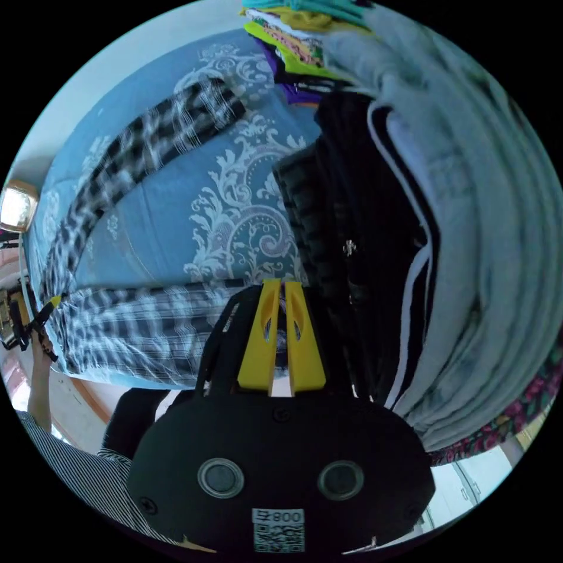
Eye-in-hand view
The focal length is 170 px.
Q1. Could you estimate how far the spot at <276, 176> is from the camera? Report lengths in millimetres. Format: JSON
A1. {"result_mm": 154}

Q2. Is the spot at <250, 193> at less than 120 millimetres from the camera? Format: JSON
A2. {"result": false}

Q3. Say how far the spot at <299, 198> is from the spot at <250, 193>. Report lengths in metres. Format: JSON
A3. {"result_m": 0.085}

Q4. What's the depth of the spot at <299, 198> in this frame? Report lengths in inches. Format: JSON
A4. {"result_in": 5.5}

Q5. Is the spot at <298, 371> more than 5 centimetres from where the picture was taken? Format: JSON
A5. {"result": true}

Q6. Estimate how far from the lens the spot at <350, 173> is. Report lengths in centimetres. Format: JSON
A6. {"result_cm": 8.8}

